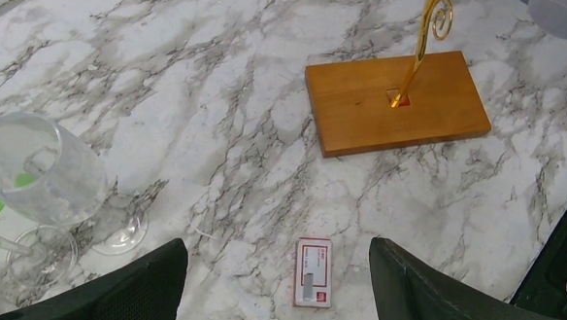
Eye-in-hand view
> How much reach is still needed along the approach axis to get level with the small red-and-white card at (314, 252)?
About 133 mm.
> Where does the small red-and-white card at (314, 252) sit, left or right, with respect to the gripper?
Right.
